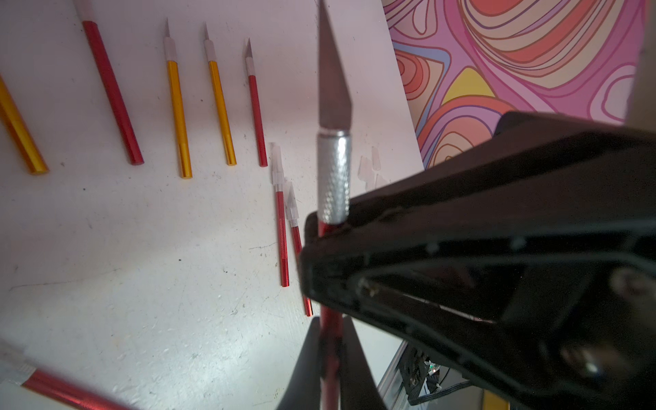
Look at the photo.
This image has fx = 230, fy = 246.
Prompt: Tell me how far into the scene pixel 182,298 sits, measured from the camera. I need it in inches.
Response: 6.9 in.

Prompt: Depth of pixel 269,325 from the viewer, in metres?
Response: 0.222 m.

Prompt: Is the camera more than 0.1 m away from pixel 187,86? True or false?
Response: True.

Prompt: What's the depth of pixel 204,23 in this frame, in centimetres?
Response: 22.3 cm.

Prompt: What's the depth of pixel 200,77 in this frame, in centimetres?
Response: 21.1 cm.

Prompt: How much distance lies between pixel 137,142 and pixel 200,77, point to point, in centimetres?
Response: 8.2 cm.

